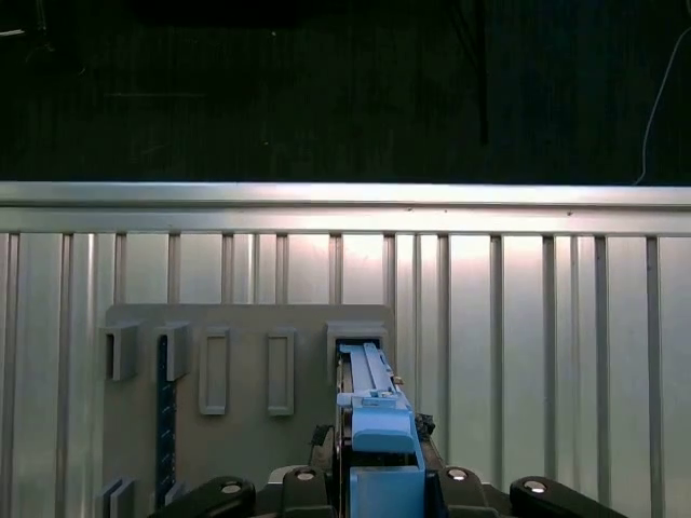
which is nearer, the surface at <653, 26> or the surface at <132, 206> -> surface at <132, 206>
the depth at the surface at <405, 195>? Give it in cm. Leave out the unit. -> 31.7
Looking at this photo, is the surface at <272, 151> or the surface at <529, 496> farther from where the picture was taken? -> surface at <272, 151>
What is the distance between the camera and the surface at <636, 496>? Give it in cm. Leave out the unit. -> 31.4
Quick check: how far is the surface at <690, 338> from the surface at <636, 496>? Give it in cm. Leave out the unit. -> 12.5
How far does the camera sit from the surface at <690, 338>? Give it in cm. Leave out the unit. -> 31.8
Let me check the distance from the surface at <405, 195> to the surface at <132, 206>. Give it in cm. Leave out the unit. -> 20.1
